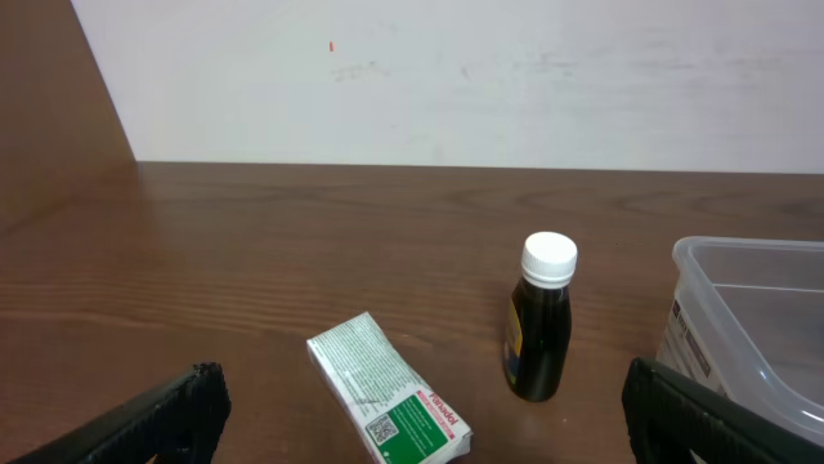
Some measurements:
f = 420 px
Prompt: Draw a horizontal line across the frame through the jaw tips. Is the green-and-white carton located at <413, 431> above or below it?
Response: Below.

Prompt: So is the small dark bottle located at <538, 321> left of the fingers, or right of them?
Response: Right.

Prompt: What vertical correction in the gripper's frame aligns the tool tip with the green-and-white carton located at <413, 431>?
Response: Down: 12.6 centimeters.

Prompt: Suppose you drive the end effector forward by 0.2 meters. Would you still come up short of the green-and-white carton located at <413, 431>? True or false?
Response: False.

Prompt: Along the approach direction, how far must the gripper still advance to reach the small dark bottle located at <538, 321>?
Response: Approx. 12.5 centimeters.

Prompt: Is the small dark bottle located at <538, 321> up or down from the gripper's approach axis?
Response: Down.

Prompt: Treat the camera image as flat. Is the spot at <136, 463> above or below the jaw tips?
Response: Below.

